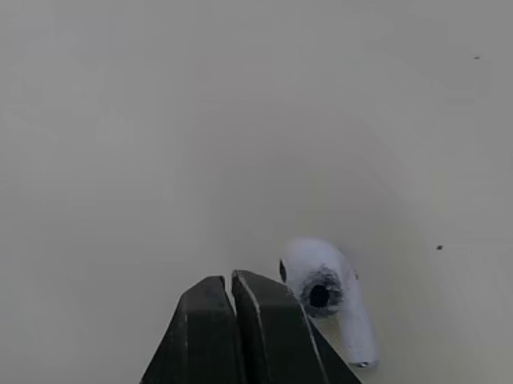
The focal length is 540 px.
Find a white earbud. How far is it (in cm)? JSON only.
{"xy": [317, 273], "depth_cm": 10.7}
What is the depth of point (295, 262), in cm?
11.0
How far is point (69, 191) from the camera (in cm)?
11.5
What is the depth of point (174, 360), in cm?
7.0
